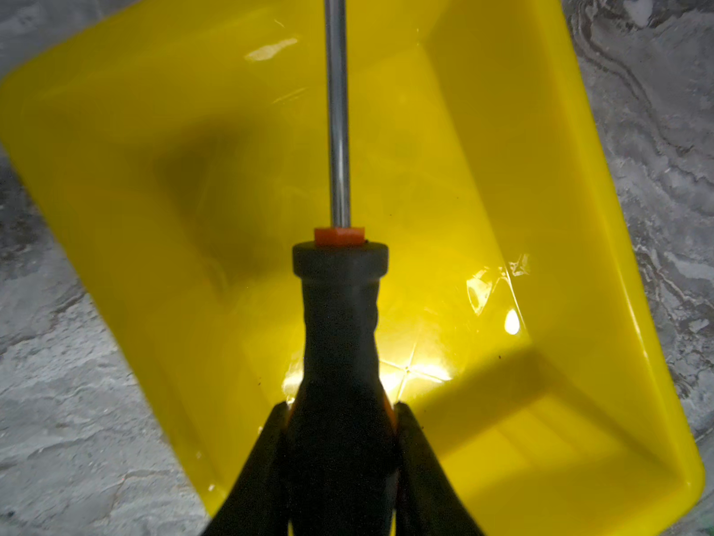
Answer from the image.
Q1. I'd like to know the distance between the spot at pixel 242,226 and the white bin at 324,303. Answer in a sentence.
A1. I can't spot any white bin.

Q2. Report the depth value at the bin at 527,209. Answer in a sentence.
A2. The picture puts the bin at 527,209 at a depth of 145mm.

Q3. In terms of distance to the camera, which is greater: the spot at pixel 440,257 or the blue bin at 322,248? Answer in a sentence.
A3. I'd need a view that shows the blue bin, and this one doesn't.

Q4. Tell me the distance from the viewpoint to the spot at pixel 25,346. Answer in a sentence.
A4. The spot at pixel 25,346 appears at a camera distance of 151mm.

